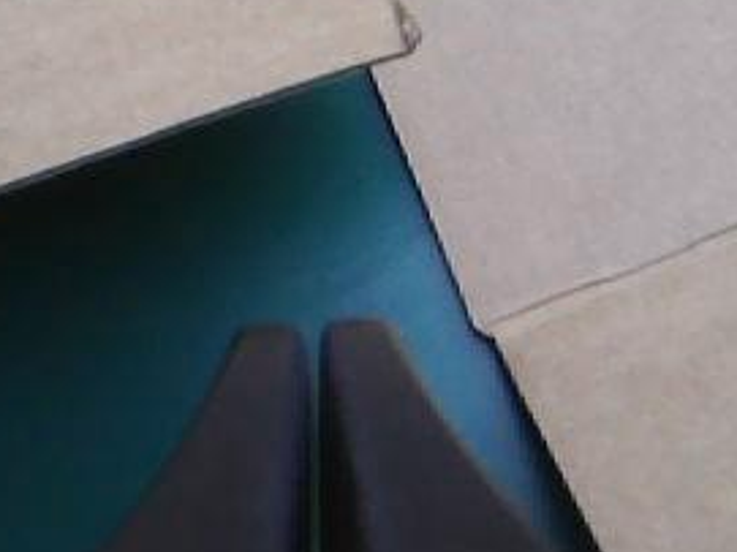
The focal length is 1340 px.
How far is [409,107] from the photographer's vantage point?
21.9 centimetres

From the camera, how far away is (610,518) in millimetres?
206

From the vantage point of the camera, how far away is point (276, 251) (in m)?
0.213

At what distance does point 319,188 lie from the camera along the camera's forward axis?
0.703 ft

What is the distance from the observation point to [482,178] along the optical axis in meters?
0.219

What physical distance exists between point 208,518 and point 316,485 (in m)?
0.021

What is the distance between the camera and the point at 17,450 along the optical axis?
8.21 inches

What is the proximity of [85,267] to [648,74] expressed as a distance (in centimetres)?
9.6

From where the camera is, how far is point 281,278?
212mm

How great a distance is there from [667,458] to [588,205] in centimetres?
4.0

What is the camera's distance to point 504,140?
0.220 m

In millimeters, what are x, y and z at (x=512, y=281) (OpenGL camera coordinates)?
(23, -1, -217)

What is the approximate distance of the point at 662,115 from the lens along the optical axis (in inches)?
8.67

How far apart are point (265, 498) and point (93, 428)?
0.125 meters

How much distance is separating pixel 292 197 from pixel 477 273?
0.104ft

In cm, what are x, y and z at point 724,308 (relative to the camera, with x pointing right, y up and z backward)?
(5.5, -0.5, -21.6)

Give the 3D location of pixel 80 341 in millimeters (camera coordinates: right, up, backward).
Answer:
(-45, -10, -211)

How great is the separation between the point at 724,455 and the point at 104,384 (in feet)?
0.305
